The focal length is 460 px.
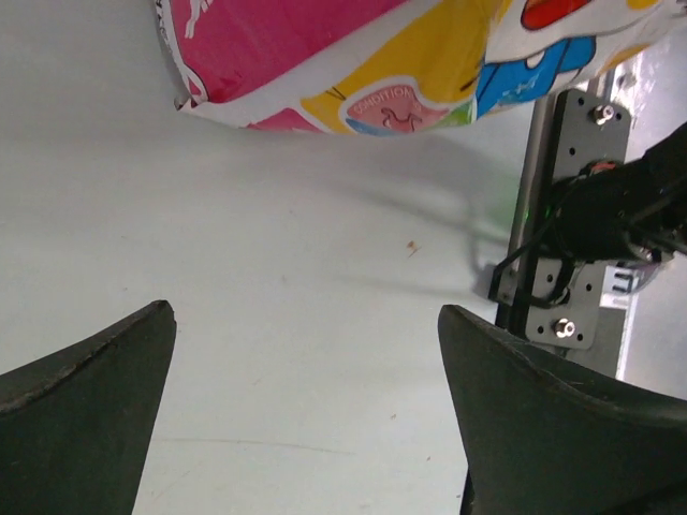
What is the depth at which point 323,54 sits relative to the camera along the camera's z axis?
168 millimetres

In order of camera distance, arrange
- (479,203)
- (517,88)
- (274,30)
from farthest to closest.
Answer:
(479,203)
(517,88)
(274,30)

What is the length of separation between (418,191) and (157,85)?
18.6 centimetres

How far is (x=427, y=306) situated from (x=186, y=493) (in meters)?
0.20

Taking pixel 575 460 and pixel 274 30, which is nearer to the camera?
pixel 575 460

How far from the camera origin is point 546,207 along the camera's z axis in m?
0.36

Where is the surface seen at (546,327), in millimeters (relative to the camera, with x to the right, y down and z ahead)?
(155, 54, 363)

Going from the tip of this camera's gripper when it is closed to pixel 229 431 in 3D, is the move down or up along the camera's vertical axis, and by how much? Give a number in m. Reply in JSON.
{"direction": "down", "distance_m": 0.094}

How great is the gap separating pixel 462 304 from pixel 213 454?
8.01 inches

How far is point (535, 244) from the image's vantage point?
359 millimetres

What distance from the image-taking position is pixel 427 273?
0.34 m

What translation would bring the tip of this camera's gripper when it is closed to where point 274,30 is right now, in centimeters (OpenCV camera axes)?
(-1.3, -10.4, 2.4)

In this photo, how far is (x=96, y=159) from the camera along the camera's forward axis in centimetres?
25.8

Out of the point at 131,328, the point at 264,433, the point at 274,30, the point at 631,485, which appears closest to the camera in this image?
the point at 631,485

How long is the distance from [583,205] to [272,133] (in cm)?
22.1

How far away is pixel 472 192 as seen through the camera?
35.2cm

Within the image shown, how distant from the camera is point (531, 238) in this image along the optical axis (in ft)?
1.18

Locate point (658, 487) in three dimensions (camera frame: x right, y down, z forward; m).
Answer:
(0.039, 0.029, 0.060)

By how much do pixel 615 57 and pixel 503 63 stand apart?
75 mm

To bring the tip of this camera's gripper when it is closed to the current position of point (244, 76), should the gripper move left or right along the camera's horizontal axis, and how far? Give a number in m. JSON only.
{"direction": "left", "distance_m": 0.031}

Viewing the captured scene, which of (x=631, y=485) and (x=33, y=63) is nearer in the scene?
(x=631, y=485)

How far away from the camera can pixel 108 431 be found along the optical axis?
0.10 meters

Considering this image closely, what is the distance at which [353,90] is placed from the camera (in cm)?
17.6

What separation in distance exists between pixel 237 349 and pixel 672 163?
0.912ft

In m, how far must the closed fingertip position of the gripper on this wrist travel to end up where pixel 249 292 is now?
0.15

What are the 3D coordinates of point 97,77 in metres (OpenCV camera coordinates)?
(-0.144, -0.105, 0.257)
